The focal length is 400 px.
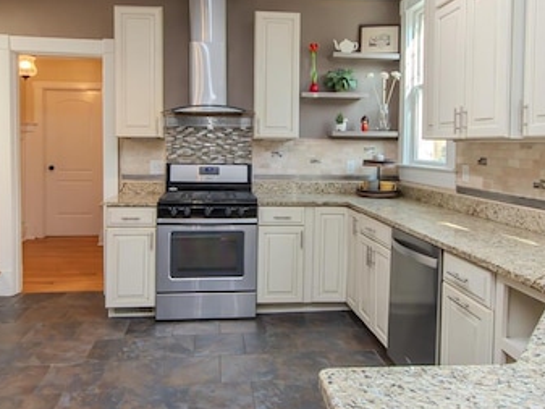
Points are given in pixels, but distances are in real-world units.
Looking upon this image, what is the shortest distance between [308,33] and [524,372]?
3180mm

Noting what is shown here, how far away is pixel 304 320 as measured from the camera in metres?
3.16

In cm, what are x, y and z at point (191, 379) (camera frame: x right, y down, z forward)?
(-46, 95, 237)

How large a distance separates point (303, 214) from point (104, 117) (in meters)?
1.85

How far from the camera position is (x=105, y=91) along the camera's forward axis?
10.7 ft

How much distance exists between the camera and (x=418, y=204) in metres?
3.07

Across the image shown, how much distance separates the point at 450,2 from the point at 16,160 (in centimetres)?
339

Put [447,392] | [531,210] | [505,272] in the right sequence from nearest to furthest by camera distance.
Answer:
[447,392]
[505,272]
[531,210]

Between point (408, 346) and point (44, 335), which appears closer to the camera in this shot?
point (408, 346)

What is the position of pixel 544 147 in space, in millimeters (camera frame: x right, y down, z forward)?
(1341, -300, 2077)

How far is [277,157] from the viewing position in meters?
3.54

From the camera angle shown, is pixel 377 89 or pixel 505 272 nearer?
pixel 505 272

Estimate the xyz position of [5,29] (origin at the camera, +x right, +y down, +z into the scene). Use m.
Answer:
(-2.22, -1.45, 3.03)

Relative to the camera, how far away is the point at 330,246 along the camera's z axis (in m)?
3.20

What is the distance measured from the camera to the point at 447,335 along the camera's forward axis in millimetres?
1977

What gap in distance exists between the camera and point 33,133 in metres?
5.09

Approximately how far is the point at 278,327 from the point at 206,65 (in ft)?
6.73

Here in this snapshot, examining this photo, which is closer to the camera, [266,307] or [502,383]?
[502,383]

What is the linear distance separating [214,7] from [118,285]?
227cm

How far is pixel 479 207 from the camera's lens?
2528 millimetres

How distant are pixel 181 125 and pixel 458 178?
6.86 feet

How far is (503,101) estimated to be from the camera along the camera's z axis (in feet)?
5.93

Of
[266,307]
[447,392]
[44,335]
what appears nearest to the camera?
[447,392]
